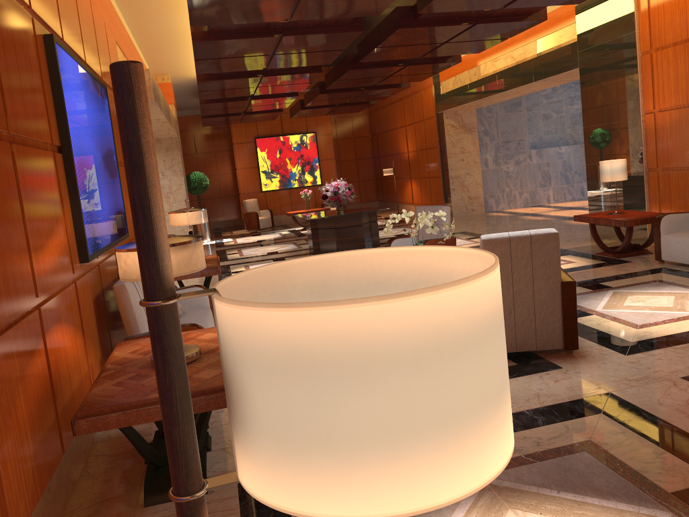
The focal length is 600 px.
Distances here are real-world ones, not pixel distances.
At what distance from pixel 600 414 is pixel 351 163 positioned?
1894cm

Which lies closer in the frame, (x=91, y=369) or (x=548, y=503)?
(x=548, y=503)

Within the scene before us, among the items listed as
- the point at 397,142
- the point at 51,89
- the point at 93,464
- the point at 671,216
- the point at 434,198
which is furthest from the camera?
the point at 397,142

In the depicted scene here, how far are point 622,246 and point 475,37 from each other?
3.71 m

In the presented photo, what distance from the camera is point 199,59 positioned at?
27.4 ft

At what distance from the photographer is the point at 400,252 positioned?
0.77 metres

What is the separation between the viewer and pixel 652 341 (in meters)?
4.51

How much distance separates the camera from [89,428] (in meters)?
2.65

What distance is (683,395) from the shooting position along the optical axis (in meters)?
3.53

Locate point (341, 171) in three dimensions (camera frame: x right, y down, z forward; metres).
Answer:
(-0.11, -2.32, 21.89)

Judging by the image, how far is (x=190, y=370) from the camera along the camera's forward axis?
3.08 meters

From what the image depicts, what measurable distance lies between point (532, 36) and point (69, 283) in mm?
9658

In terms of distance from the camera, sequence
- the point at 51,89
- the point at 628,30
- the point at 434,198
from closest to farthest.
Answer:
1. the point at 51,89
2. the point at 628,30
3. the point at 434,198

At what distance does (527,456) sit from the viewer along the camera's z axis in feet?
9.94

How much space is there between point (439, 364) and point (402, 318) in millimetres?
54

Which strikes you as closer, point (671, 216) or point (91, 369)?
point (91, 369)

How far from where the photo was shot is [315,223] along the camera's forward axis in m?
11.3

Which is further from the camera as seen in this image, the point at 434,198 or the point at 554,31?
the point at 434,198

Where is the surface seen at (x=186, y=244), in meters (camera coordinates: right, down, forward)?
(-0.81, 0.05, 3.06)

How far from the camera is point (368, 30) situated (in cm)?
1157

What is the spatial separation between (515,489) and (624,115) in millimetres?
7352

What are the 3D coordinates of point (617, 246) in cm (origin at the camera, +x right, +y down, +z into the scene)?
(370, 15, 808)

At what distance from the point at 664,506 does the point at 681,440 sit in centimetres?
64
